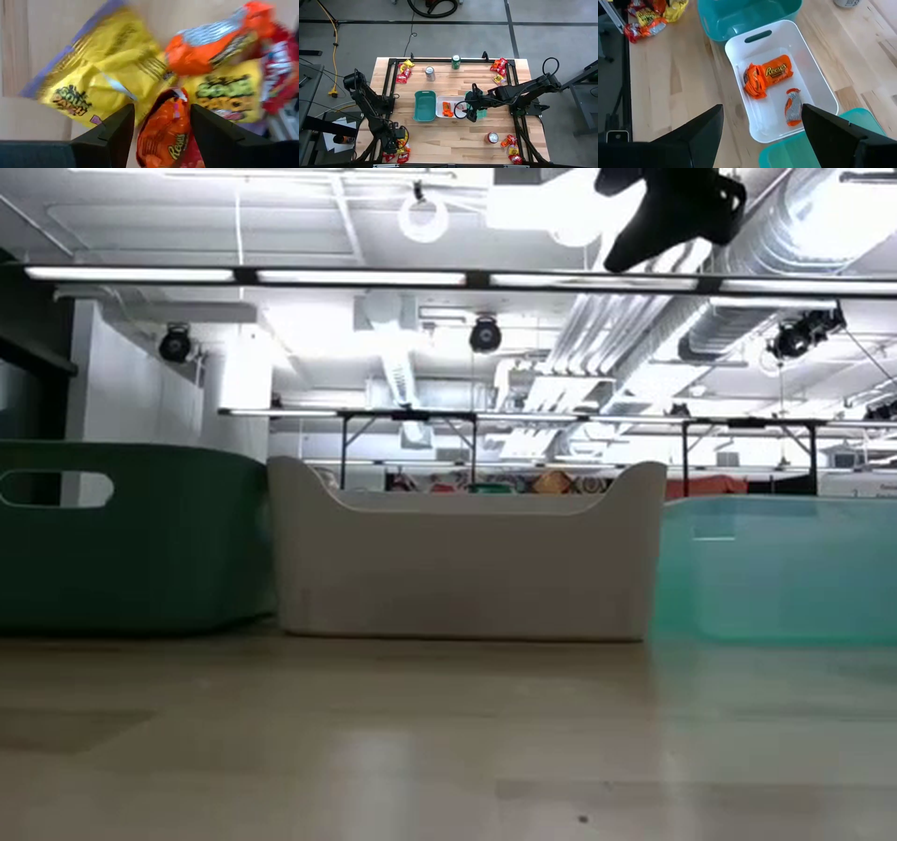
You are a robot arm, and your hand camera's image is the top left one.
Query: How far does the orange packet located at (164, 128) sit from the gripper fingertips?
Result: 0.012 meters.
